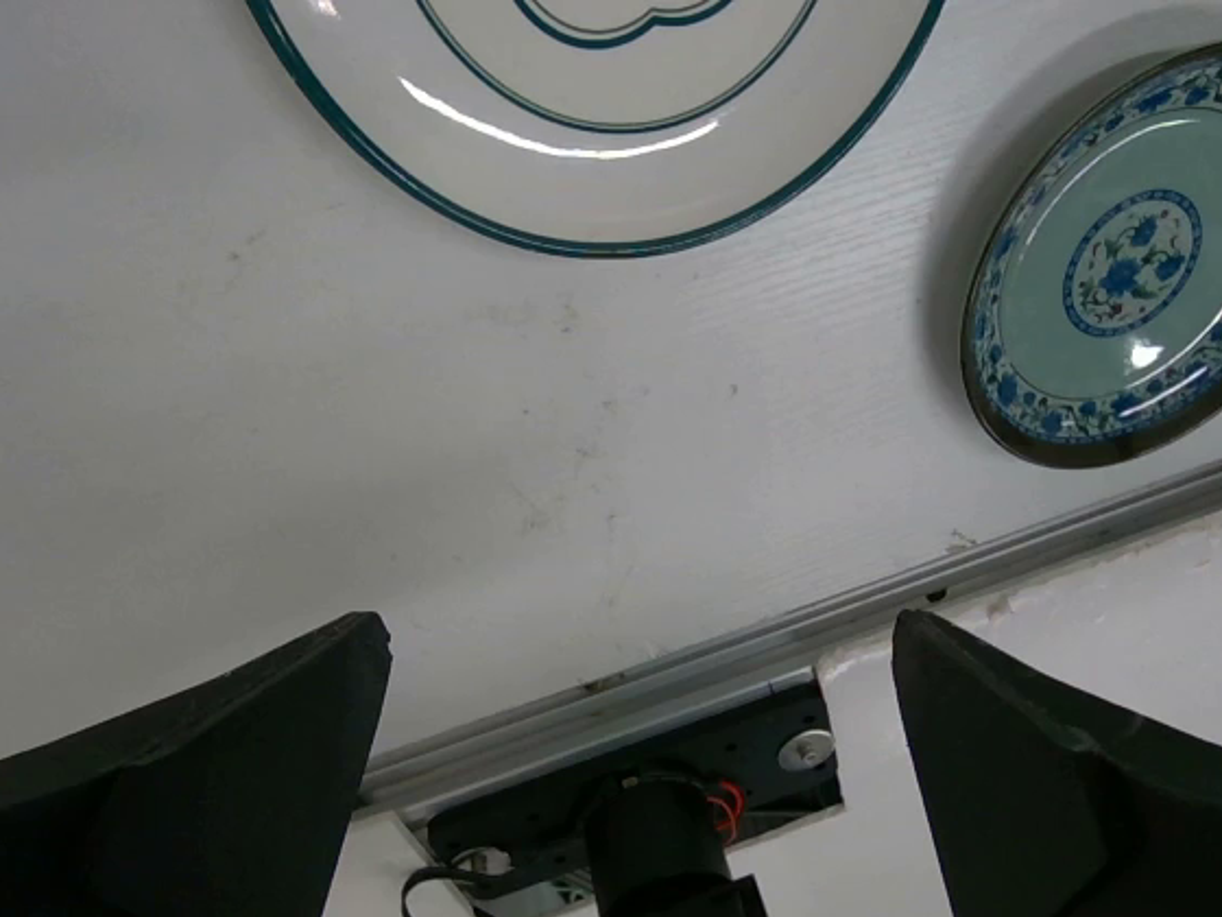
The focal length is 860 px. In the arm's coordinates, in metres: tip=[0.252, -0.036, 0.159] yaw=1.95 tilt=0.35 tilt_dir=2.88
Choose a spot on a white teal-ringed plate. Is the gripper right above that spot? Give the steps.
White teal-ringed plate: pixel (561, 125)
Where the gripper would land: (545, 324)
Error right in the picture: about 0.008 m
Error up in the picture: about 0.059 m
Picture right, in the arm's axes = (cos(yaw), sin(yaw)) = (cos(1.95), sin(1.95)) = (-0.370, 0.929)
Picture up, in the arm's axes = (-sin(yaw), cos(yaw)) = (-0.929, -0.370)
Move = error right * picture right + error up * picture up = 0.008 * (-0.370, 0.929) + 0.059 * (-0.929, -0.370) = (-0.058, -0.014) m
New position = tip + move = (0.252, -0.036) + (-0.058, -0.014) = (0.194, -0.050) m
Length of the move = sqrt((-0.058)^2 + (-0.014)^2) = 0.060 m
Lined up (within 0.02 m)? 0.060 >= 0.02, so no
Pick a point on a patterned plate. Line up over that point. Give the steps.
Patterned plate: pixel (1168, 249)
Where the gripper would land: (545, 324)
Error right in the picture: about 0.224 m
Error up in the picture: about 0.009 m
Picture right, in the arm's axes = (cos(yaw), sin(yaw)) = (cos(1.95), sin(1.95)) = (-0.370, 0.929)
Picture up, in the arm's axes = (-sin(yaw), cos(yaw)) = (-0.929, -0.370)
Move = error right * picture right + error up * picture up = 0.224 * (-0.370, 0.929) + 0.009 * (-0.929, -0.370) = (-0.091, 0.205) m
New position = tip + move = (0.252, -0.036) + (-0.091, 0.205) = (0.161, 0.169) m
Length of the move = sqrt((-0.091)^2 + 0.205^2) = 0.224 m
Lined up before moving (within 0.02 m)? 0.224 >= 0.02, so no
